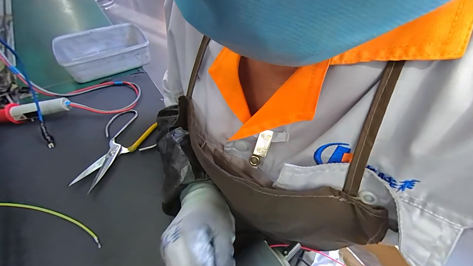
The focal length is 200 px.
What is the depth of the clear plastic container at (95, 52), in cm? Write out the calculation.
Edge pixels: (56, 60), (149, 41)
Physical size ≈ 27.1 cm
Size in pixels = √((149 - 56)² + (60 - 41)²) = 95 px
Distance from the camera = focal length · physical size / size in pixels = 200 · 27.1 / 95 = 57.1 cm
